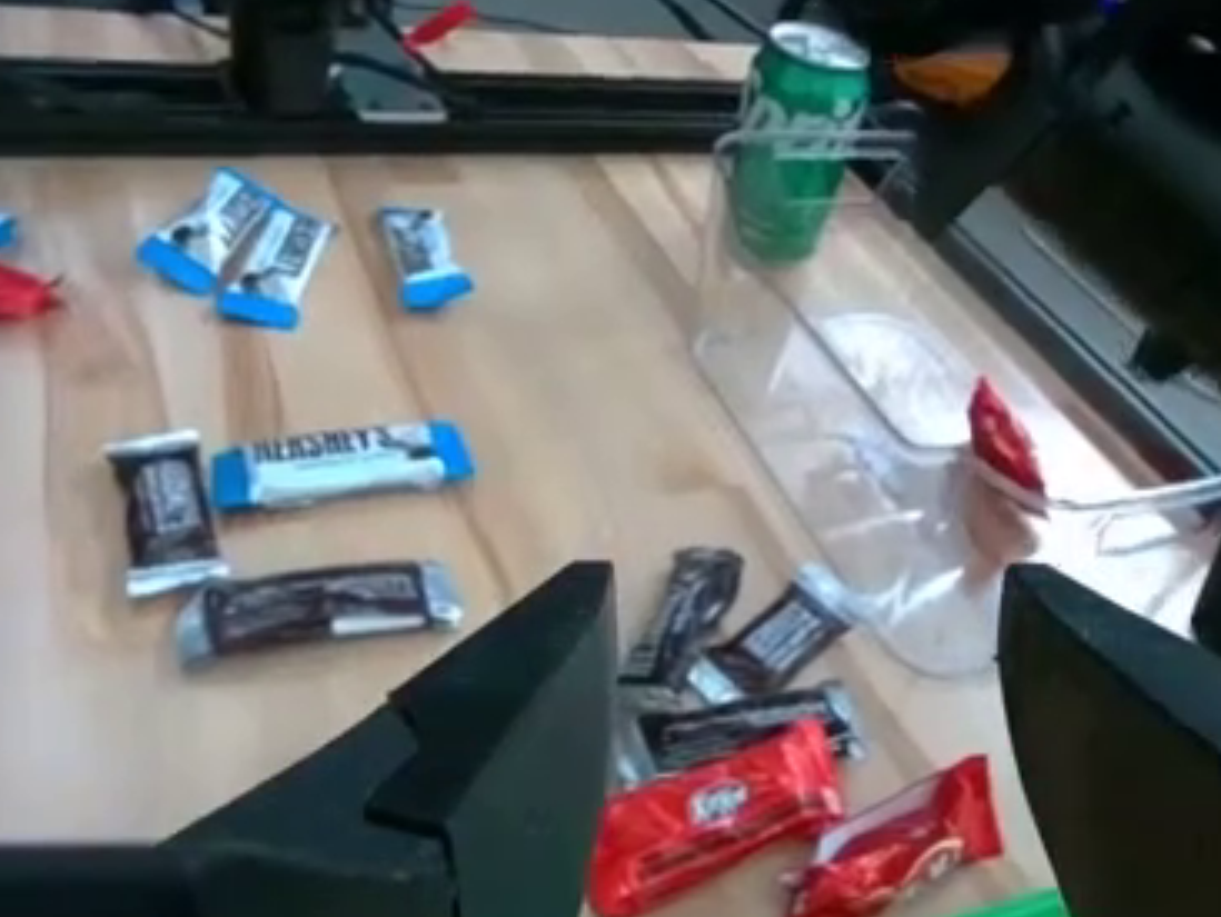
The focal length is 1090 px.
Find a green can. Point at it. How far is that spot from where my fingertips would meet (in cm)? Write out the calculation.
Where the fingertips would meet: at (841, 625), depth ≈ 10.9 cm
Green can: at (805, 95), depth ≈ 56.3 cm
Ahead = object depth − fingertip depth = 56.3 − 10.9 = 45.4 cm
Right of the fingertips ≈ 2.6 cm
Down from the fingertips ≈ -19.7 cm
Total distance = √(ahead² + right² + down²) = √(45.4² + 2.6² + (-19.7)²) = 49.6 cm
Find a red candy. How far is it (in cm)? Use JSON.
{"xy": [1009, 445], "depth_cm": 50.6}
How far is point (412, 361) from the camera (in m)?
0.491
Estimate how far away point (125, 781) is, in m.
0.313
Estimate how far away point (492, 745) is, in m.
0.069
